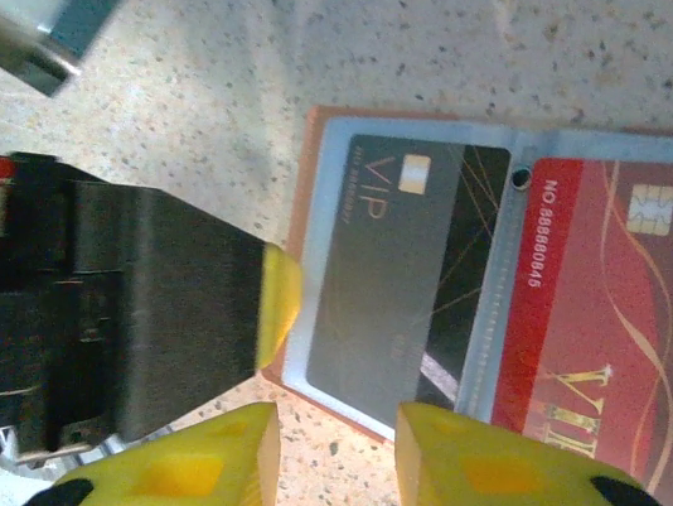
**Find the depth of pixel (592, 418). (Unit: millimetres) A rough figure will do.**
118 mm

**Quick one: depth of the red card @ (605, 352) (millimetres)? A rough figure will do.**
116 mm

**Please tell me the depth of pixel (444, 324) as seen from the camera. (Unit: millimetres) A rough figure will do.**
143 mm

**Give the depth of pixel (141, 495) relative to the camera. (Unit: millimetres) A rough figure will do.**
62 mm

